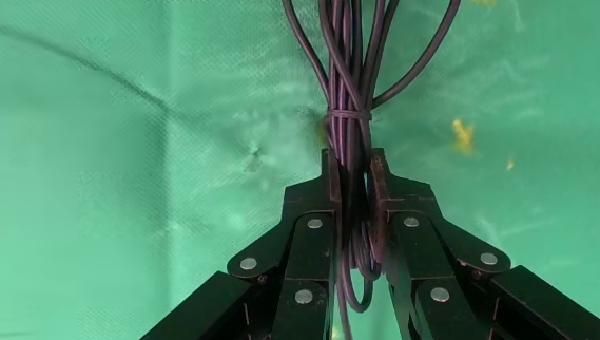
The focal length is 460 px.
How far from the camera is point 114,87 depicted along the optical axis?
0.577 ft

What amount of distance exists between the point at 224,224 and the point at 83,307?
0.227 ft

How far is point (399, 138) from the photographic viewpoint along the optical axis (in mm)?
195

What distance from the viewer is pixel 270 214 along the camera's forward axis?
0.658ft

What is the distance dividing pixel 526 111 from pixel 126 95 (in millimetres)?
167

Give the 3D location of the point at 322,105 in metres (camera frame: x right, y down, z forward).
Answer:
(0.009, -0.027, 0.188)

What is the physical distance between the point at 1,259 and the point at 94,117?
0.229ft

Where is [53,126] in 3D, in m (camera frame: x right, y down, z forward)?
(-0.092, -0.017, 0.177)

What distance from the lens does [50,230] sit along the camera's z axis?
18.9cm

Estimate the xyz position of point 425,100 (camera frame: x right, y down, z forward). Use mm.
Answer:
(53, -29, 191)

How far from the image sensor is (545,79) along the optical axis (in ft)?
0.631

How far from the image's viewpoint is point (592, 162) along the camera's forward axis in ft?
0.674

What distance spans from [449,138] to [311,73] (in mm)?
67

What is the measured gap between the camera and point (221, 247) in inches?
7.98

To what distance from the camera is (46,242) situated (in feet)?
0.624

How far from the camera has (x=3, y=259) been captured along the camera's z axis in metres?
0.190

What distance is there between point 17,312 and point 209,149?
0.346 feet

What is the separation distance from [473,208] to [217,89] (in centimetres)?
12.6
